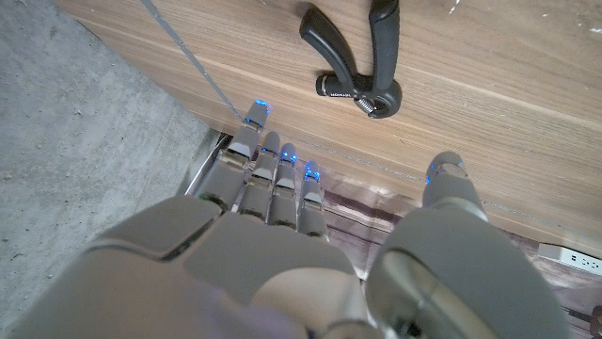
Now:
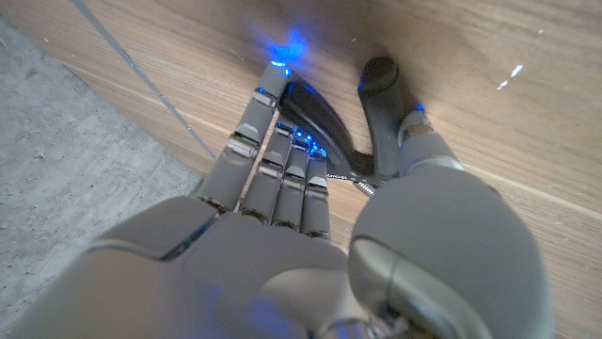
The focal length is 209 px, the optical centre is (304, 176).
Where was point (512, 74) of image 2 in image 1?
[456, 2]
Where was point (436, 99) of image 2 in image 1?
[411, 24]
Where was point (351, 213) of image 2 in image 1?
[353, 138]
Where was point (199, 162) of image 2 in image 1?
[210, 109]
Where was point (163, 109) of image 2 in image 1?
[180, 57]
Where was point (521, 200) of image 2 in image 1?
[476, 100]
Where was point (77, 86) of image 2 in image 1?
[91, 41]
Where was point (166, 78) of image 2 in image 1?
[189, 25]
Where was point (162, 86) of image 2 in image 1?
[184, 33]
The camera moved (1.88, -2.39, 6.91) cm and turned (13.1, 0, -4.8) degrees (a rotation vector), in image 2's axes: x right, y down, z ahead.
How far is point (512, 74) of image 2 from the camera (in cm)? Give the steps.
Same point in image 1: (456, 2)
Lens distortion: small, but non-square pixels can throw off triangulation
Estimated depth ≈ 9.2 cm
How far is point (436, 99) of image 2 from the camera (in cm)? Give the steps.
Same point in image 1: (411, 24)
Lens distortion: small, but non-square pixels can throw off triangulation
Estimated depth ≈ 11.6 cm
